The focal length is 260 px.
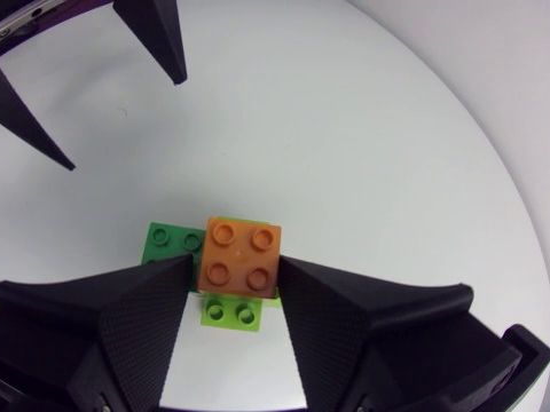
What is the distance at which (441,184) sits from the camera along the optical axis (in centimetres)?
27.8

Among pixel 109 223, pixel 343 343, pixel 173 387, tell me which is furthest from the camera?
pixel 109 223

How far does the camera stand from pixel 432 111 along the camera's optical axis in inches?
13.45

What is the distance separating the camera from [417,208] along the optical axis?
0.833ft

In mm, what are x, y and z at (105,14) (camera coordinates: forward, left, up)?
(319, 311, 372)

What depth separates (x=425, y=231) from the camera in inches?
9.63

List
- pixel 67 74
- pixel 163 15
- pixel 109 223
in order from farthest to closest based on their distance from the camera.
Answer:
pixel 67 74, pixel 109 223, pixel 163 15

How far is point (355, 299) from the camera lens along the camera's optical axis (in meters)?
0.07

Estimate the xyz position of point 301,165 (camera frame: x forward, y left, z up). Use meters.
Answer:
(0.245, -0.026, 0.038)

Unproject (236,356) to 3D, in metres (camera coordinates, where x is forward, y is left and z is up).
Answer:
(0.167, 0.024, -0.111)

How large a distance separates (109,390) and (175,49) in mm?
147

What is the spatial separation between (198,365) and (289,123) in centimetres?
23.9

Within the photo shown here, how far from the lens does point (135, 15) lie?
0.10 m

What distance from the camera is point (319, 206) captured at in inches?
9.07

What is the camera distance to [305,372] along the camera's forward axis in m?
0.09

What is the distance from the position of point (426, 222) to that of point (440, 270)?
54mm

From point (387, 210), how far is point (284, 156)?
0.381ft

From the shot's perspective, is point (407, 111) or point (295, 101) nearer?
point (295, 101)

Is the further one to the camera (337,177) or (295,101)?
(295,101)

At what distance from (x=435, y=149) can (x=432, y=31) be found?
0.970 ft

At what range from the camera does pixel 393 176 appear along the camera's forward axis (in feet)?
0.87

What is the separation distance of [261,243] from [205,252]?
3.1cm

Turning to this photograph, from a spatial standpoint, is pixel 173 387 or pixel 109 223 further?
pixel 109 223
